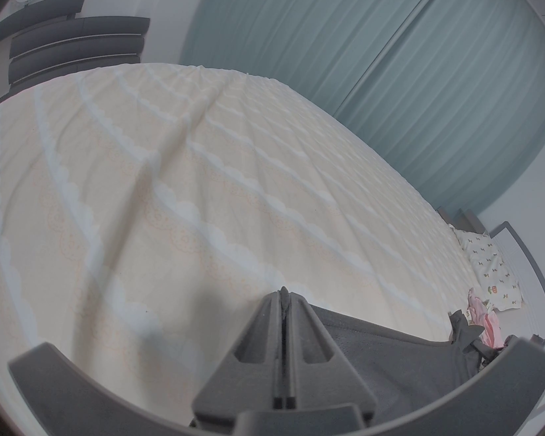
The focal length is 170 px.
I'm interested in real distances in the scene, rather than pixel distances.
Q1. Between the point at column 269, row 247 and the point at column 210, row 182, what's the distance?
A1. 86mm.

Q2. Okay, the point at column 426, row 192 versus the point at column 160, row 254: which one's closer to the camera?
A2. The point at column 160, row 254.

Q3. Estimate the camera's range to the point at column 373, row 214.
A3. 295mm.

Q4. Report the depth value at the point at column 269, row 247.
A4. 149mm.

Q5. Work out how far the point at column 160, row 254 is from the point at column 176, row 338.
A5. 54mm.

